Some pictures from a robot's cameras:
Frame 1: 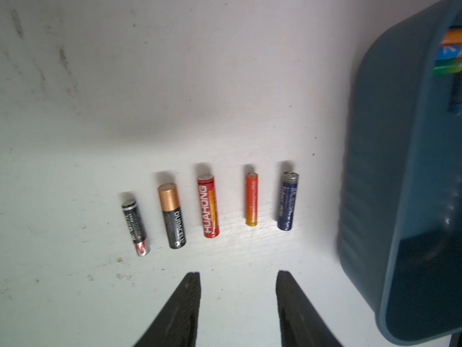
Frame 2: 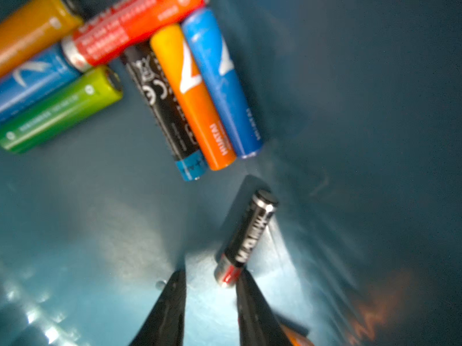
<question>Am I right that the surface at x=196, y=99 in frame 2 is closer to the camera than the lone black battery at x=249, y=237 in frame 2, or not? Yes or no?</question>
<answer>yes</answer>
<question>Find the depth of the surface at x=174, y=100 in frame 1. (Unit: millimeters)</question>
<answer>138 millimeters</answer>
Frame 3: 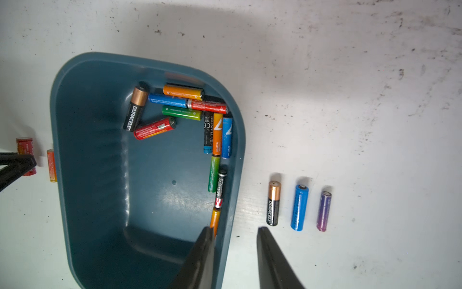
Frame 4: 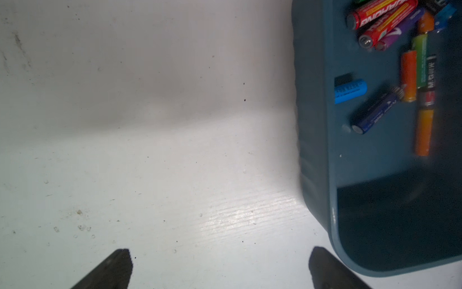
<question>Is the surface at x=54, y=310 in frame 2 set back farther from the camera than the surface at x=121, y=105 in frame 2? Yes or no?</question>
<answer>yes</answer>
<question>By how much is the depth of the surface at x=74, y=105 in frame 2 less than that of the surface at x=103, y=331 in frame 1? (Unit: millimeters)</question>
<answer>127 millimeters</answer>
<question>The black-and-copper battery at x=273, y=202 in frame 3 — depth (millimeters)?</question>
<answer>182 millimeters</answer>
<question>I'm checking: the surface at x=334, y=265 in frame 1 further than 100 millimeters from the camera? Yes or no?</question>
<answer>yes</answer>
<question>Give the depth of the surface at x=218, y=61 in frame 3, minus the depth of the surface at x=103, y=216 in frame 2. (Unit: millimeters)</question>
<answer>87 millimeters</answer>
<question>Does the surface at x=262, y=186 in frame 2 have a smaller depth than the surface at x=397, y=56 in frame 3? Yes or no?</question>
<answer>yes</answer>
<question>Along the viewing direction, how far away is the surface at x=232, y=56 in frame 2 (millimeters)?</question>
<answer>65 millimeters</answer>
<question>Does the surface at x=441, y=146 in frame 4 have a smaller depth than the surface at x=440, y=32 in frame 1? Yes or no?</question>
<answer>no</answer>
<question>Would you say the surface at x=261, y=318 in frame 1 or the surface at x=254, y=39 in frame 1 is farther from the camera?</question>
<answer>the surface at x=261, y=318 in frame 1</answer>
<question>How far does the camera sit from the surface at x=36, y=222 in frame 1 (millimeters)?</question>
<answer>148 millimeters</answer>
